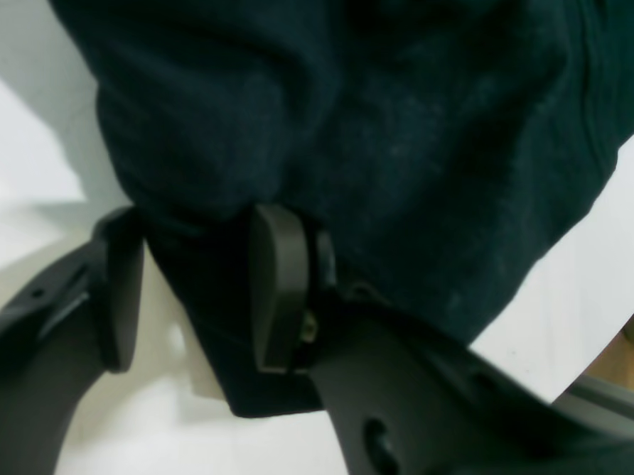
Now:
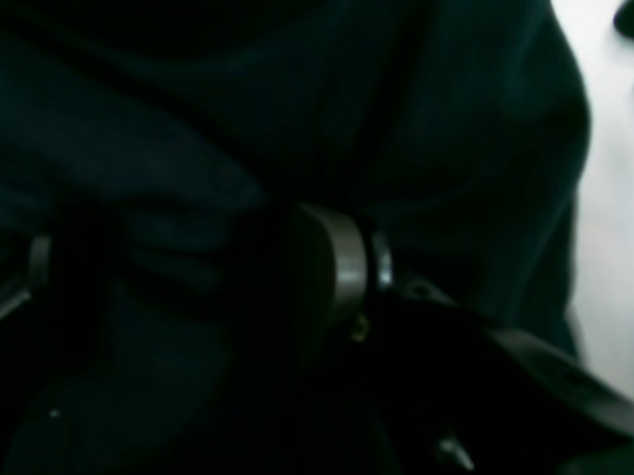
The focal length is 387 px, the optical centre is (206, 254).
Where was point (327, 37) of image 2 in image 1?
out of view
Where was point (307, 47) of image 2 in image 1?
out of view
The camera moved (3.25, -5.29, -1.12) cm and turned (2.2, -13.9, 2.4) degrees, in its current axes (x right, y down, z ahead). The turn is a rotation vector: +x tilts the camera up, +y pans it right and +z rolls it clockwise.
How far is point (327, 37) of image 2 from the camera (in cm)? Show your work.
In image 1: out of view, so can't triangulate
Estimated depth ~ 10.4 cm
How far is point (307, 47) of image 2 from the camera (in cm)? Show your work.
In image 1: out of view, so can't triangulate
Estimated depth ~ 10.4 cm
